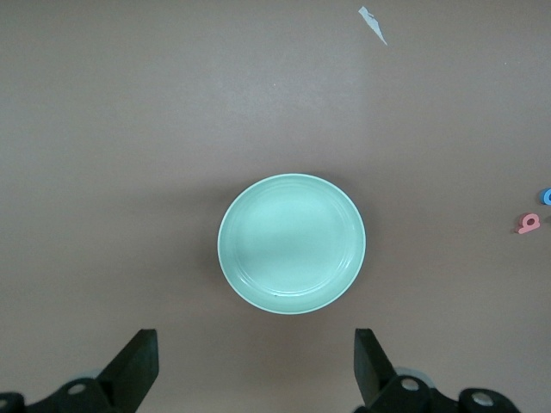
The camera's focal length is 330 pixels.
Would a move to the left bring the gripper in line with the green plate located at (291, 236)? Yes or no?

No.

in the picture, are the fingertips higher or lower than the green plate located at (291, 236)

Lower.

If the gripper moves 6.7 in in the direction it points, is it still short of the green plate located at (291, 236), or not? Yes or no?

Yes.

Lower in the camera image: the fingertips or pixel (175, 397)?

Pixel (175, 397).

